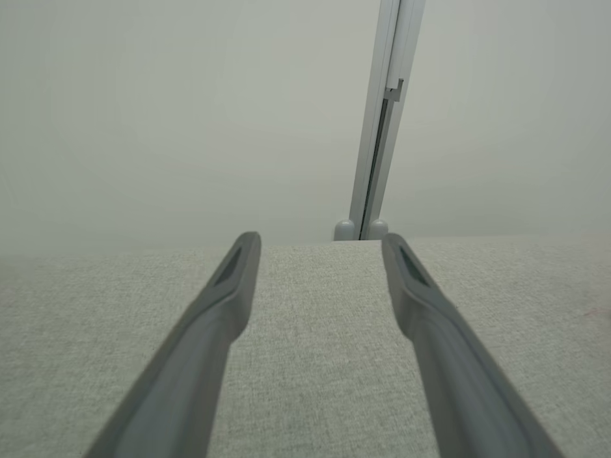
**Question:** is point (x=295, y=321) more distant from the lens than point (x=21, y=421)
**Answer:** Yes.

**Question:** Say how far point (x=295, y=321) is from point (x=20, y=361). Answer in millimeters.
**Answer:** 149 millimeters.

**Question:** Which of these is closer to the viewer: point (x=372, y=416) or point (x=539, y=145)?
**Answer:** Point (x=372, y=416).

